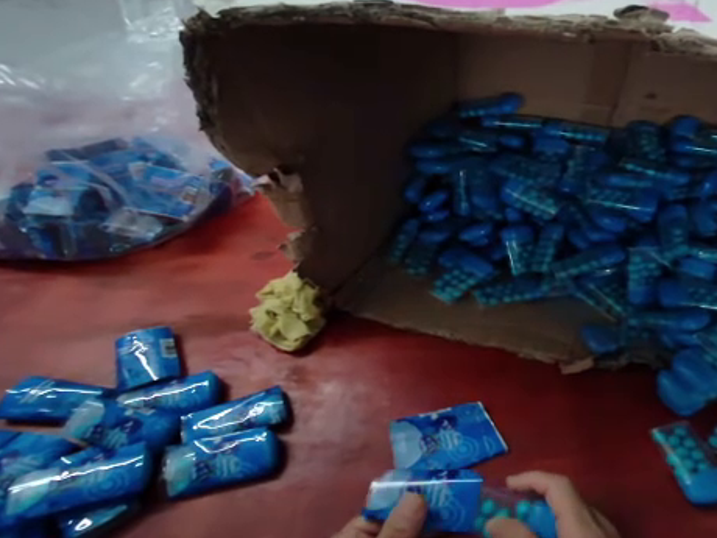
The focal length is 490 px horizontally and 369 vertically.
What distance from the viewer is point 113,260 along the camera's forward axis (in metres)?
0.640

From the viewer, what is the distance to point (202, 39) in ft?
0.838

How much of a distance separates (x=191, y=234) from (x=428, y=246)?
0.968 feet

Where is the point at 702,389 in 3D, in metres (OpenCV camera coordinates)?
(0.262, 0.129, 0.328)

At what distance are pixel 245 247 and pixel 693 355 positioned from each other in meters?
0.500

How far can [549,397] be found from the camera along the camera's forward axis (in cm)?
39.3

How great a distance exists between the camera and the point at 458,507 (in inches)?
11.80

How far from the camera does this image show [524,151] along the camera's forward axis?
1.587ft

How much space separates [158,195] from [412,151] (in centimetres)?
27.2

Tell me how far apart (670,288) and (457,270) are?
0.209m

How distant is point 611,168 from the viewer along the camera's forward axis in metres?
0.412

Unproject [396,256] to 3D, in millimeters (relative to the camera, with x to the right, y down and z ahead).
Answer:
(41, -17, 516)

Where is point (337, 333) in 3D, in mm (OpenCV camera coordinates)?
(-15, 81, 496)

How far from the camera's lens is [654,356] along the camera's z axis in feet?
1.263

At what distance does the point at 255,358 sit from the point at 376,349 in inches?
4.21

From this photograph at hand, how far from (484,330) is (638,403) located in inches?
6.26

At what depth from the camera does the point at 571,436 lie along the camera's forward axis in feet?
1.197

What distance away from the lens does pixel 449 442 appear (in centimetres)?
38.6
